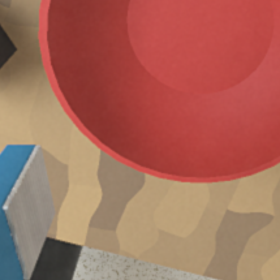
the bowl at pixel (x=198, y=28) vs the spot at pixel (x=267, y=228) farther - the spot at pixel (x=267, y=228)
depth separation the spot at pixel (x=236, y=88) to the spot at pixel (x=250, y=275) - 7 cm
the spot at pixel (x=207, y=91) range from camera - 22 cm
